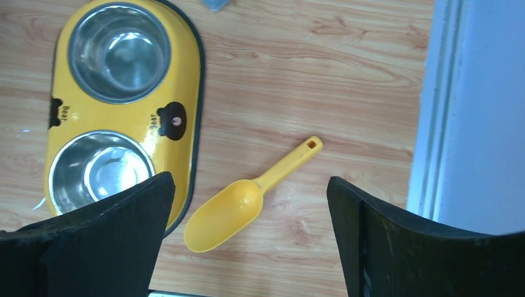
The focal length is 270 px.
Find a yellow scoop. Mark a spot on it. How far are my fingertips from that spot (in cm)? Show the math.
Where the fingertips would meet: pixel (249, 179), depth: about 14.9 cm
Yellow scoop: pixel (225, 215), depth: about 35.9 cm
Ahead = object depth - fingertip depth = 35.9 - 14.9 = 21.0 cm
Right of the fingertips: about -4.1 cm
Down from the fingertips: about 7.4 cm
Distance = sqrt(ahead^2 + right^2 + down^2) = sqrt(21.0^2 + (-4.1)^2 + 7.4^2) = 22.6 cm
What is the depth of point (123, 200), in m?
0.10
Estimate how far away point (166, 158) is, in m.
0.35
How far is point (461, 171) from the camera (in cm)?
42.3
